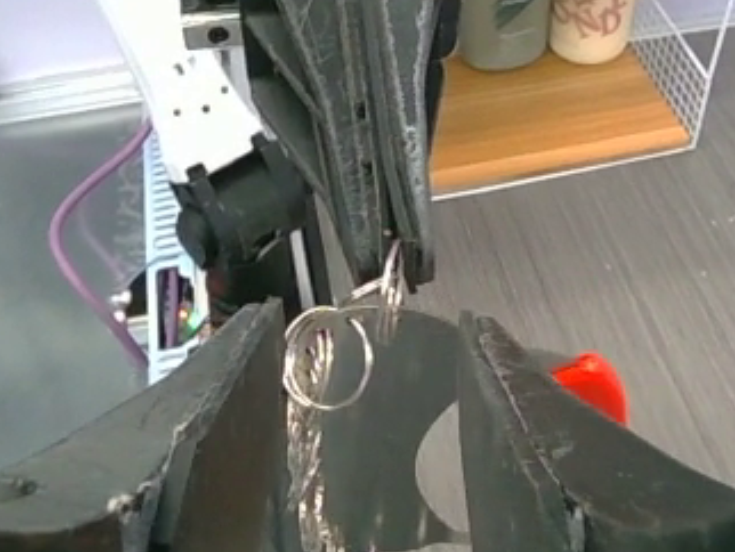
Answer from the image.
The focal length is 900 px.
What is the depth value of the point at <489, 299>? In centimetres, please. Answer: 68.5 centimetres
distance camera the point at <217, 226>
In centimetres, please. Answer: 57.8 centimetres
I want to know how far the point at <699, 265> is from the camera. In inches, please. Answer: 27.3 inches
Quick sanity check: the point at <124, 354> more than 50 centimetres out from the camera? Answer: yes
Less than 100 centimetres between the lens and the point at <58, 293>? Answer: yes
